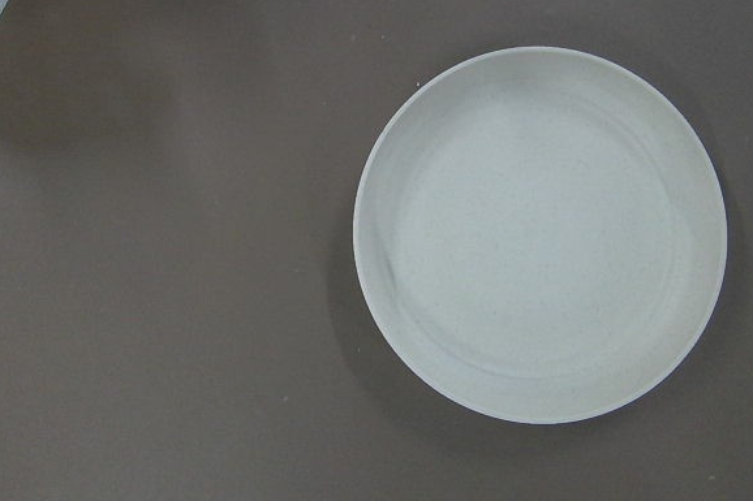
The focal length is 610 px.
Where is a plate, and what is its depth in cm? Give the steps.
Position in the image: (541, 224)
Edge pixels: (539, 47), (539, 422)
Apparent span = 422 - 47 = 375 px
Real span ≈ 20.5 cm
Depth = focal length · real span / apparent span = 610 · 20.5 / 375 = 33.3 cm
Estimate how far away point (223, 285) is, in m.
0.347
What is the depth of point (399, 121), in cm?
33.4
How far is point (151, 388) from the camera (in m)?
0.340
